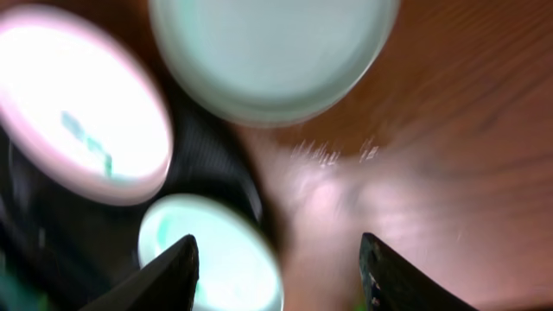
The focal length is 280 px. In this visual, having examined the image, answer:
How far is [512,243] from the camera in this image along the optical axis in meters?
0.25

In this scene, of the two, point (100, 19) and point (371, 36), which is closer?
point (371, 36)

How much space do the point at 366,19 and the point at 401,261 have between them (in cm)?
19.0

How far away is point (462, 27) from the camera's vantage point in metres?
0.20

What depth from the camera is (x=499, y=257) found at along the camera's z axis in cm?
26.3

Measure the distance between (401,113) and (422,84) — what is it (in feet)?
0.09

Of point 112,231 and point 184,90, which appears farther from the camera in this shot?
point 112,231

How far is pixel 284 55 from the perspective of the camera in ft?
0.76

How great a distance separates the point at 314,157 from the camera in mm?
264

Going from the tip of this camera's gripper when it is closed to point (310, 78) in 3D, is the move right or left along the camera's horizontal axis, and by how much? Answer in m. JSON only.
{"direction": "right", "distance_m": 0.031}

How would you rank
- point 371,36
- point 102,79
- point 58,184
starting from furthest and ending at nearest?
1. point 58,184
2. point 102,79
3. point 371,36

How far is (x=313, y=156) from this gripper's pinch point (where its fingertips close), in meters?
0.18

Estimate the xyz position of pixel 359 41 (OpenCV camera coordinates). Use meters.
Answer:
(0.066, -0.087, 0.215)

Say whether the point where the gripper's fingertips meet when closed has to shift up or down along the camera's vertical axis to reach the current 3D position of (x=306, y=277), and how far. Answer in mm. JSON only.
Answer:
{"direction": "down", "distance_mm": 108}

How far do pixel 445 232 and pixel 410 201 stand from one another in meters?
0.05

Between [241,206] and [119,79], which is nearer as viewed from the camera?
[119,79]

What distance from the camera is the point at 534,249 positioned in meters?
0.25

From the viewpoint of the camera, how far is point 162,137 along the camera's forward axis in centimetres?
27.0

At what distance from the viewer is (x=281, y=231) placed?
30.6 cm

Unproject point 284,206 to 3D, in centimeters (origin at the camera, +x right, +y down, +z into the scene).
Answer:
(1.1, 5.5, 29.3)

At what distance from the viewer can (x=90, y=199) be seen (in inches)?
13.40

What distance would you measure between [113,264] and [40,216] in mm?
117

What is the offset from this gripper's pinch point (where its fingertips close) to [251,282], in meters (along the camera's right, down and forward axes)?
(-0.026, 0.113, 0.229)

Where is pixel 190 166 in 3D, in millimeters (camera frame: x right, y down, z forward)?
(-87, 12, 293)

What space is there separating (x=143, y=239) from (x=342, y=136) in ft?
0.85

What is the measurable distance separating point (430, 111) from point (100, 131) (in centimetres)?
31.4

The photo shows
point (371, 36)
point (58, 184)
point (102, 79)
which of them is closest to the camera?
point (371, 36)
